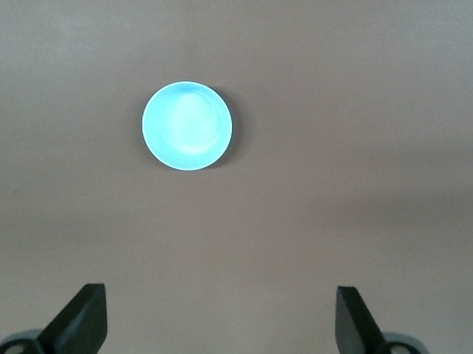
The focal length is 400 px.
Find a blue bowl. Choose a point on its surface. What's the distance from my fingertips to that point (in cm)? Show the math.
Where the fingertips would meet: pixel (224, 295), depth ≈ 16.4 cm
Blue bowl: pixel (185, 119), depth ≈ 56.1 cm
Forward = object depth − fingertip depth = 56.1 − 16.4 = 39.7 cm
Right of the fingertips ≈ -8.2 cm
Down from the fingertips ≈ -10.6 cm
Straight-line distance = √(forward² + right² + down²) = √(39.7² + (-8.2)² + (-10.6)²) = 41.9 cm
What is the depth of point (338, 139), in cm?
57.0
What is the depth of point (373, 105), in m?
0.559
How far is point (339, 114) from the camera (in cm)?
56.3
